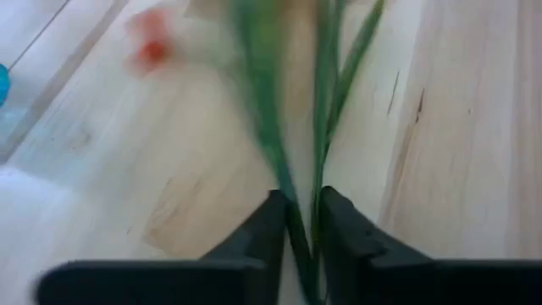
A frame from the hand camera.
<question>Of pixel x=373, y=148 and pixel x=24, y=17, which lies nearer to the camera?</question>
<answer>Pixel x=373, y=148.</answer>
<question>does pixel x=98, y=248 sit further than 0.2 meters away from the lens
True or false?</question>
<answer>False.</answer>
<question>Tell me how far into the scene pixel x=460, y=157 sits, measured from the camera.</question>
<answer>0.096 meters.</answer>
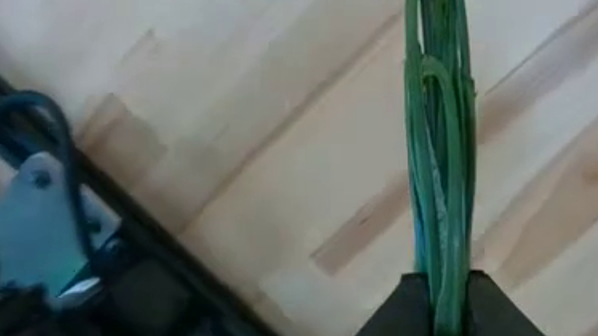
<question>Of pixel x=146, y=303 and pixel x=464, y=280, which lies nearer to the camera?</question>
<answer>Pixel x=464, y=280.</answer>
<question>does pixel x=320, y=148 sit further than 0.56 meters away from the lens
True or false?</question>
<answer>False.</answer>
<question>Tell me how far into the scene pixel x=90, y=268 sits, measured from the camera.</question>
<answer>0.255 meters.</answer>
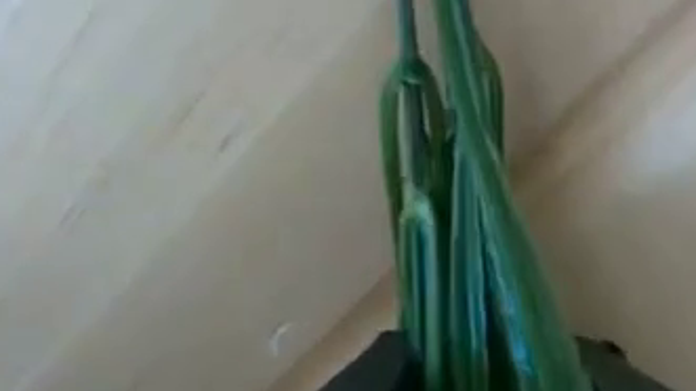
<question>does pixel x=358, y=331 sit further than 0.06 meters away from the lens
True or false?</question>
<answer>True.</answer>
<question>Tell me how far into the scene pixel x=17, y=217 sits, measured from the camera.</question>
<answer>0.111 meters.</answer>
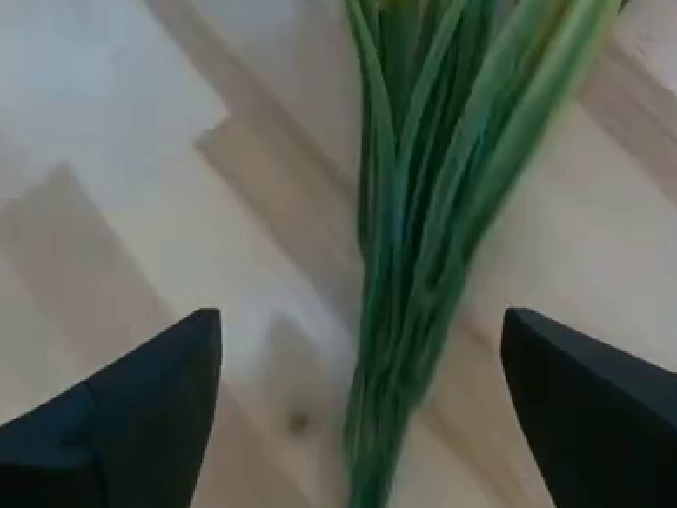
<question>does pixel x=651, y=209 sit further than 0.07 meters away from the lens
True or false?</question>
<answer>True.</answer>
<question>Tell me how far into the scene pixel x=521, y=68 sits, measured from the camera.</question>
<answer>0.140 meters.</answer>
